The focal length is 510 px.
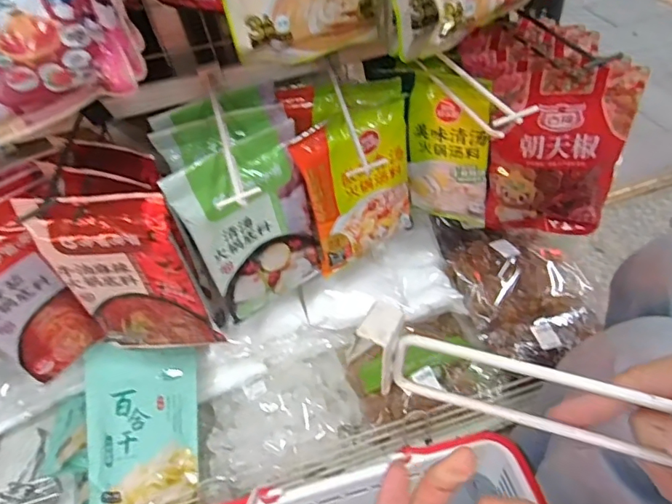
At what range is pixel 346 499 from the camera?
635mm

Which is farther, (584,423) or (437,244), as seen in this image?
(437,244)

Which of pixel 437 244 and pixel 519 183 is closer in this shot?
pixel 519 183

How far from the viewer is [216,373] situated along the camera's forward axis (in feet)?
2.474

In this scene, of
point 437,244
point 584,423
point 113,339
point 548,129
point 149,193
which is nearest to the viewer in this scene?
point 584,423

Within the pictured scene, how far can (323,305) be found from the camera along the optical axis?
29.36 inches

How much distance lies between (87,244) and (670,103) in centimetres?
149.8

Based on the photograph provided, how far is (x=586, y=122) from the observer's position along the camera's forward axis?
582 millimetres

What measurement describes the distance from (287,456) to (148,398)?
7.80 inches

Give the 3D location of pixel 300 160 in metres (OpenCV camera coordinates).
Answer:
(-0.039, -0.102, 0.568)

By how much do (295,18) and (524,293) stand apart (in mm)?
507

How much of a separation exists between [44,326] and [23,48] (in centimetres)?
37.5

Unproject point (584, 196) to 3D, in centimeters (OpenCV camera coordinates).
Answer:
(32.1, -7.1, 63.7)

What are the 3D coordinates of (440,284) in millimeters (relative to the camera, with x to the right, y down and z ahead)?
(161, 49, 769)

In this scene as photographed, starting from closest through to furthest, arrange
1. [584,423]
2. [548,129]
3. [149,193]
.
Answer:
[584,423], [149,193], [548,129]

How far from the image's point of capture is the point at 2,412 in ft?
2.447

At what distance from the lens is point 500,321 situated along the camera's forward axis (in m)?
0.744

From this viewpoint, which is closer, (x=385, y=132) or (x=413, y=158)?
(x=385, y=132)

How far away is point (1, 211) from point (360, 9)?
419 mm

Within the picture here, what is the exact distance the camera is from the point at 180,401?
0.696 m

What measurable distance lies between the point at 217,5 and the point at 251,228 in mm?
234

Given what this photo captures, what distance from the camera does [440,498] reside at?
0.822ft

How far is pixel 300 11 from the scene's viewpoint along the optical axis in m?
0.480
